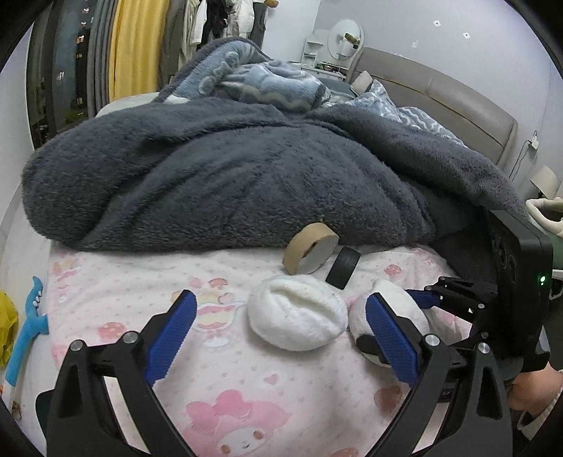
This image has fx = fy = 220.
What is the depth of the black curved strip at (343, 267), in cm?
21.0
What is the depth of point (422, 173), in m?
0.24
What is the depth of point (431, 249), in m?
0.28
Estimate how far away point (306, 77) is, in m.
0.52
